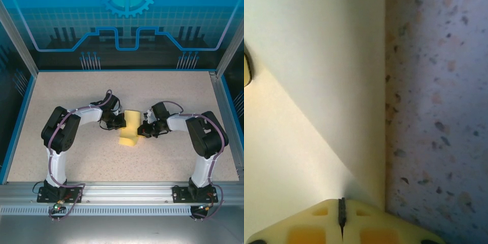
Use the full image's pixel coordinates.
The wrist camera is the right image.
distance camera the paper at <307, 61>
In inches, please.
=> The paper at <307, 61> sits about 3.2 inches away.
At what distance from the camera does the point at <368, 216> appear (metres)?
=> 0.076 metres.
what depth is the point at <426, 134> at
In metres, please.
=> That's 0.064 metres.
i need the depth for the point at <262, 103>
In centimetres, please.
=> Approximately 11.2 centimetres.
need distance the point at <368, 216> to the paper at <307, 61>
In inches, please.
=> Straight line: 2.1 inches.
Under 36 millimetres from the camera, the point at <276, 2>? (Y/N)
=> N
